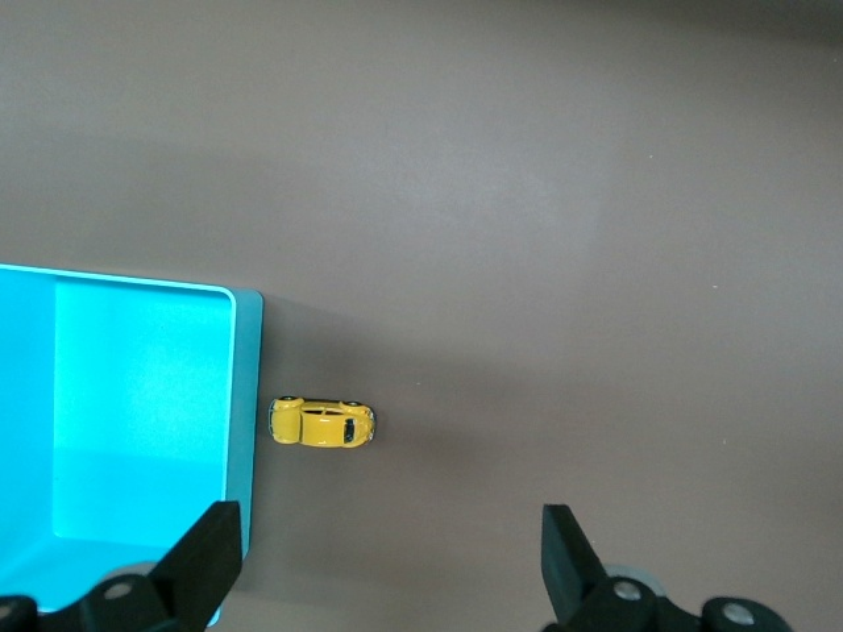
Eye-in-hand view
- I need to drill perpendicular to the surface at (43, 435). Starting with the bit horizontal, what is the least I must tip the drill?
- approximately 3°
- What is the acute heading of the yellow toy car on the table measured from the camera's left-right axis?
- approximately 2°
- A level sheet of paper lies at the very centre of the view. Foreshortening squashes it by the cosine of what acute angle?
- approximately 6°
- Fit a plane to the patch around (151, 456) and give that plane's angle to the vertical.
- approximately 89°
